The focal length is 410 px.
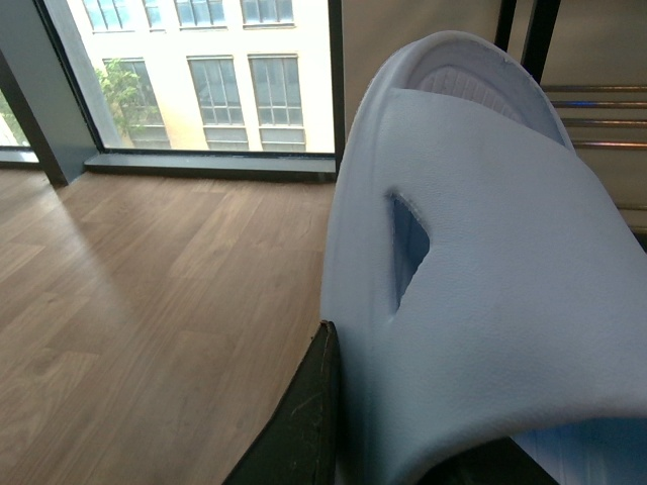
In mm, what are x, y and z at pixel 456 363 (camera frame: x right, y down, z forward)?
(22, 19, 67)

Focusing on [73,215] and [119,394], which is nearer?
[119,394]

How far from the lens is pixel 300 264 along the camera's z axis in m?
0.853

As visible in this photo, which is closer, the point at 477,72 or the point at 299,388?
the point at 299,388

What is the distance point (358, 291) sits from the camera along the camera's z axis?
0.085 m

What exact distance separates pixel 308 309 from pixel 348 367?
667 millimetres

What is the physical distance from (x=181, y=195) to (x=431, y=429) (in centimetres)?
118.3

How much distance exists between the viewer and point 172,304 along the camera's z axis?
781 millimetres

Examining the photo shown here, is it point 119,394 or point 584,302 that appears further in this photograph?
point 119,394

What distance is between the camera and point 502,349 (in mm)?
65

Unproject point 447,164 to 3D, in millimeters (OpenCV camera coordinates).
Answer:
(29, -19, 93)

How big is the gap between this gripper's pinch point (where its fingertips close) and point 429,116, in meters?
0.059

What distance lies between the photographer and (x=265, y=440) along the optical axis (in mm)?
62

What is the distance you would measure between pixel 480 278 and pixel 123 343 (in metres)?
0.762

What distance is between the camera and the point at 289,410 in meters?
0.067

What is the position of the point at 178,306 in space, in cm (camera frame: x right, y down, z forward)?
(-27.8, 11.5, 77.5)

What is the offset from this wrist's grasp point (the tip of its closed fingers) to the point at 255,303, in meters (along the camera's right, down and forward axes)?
(-0.137, 0.086, 0.663)

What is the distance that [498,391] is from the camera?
62 mm

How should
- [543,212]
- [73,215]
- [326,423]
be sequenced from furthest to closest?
[73,215]
[543,212]
[326,423]

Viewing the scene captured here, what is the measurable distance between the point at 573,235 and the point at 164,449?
2.002ft

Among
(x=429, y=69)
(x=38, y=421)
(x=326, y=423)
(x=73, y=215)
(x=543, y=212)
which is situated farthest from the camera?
(x=73, y=215)

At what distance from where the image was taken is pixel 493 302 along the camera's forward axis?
69mm

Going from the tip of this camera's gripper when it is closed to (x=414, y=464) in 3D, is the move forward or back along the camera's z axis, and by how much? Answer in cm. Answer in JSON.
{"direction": "back", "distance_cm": 3.9}

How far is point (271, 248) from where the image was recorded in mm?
905

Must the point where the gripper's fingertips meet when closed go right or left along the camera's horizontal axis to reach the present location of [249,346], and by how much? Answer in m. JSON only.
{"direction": "left", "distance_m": 0.134}

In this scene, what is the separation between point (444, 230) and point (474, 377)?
0.098ft

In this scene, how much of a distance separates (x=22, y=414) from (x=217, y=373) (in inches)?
11.64
